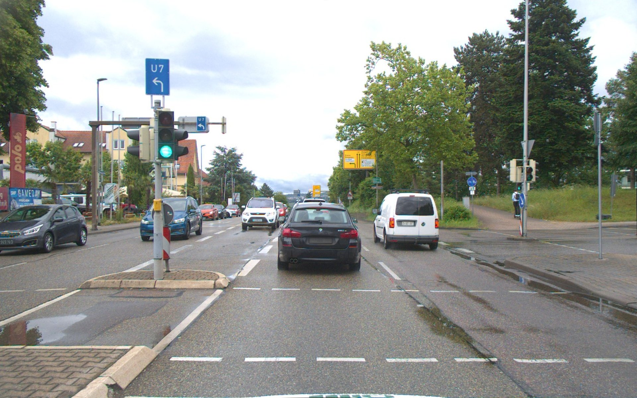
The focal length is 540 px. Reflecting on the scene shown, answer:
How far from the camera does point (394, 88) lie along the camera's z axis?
44.0 meters

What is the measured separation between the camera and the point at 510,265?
13394mm

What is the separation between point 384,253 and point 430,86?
28.5 m

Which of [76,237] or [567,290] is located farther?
[76,237]

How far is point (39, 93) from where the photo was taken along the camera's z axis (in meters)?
29.2

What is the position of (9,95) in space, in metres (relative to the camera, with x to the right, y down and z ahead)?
(-15.27, -4.67, 26.06)

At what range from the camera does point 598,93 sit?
4692cm

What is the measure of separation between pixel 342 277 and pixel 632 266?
21.1 ft

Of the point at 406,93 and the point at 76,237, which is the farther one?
the point at 406,93

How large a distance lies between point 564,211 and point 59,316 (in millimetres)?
35931

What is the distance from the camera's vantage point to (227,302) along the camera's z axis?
7983 mm

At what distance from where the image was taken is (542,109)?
46162 mm

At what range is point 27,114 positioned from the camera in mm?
26161

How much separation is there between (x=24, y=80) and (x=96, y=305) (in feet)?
78.8

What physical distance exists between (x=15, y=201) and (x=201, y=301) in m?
19.9

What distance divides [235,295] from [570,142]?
141 ft

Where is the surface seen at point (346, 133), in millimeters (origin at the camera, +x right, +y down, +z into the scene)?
(1977, -5102, 46222)

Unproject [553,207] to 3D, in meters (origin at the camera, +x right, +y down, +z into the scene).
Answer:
(15.76, 0.76, 36.78)

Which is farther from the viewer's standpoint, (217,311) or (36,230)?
(36,230)

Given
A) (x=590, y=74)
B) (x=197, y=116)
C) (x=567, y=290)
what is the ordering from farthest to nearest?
(x=590, y=74)
(x=197, y=116)
(x=567, y=290)

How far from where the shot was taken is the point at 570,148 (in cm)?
4565

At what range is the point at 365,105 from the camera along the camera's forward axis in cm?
4293

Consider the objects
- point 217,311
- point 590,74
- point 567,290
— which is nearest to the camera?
point 217,311
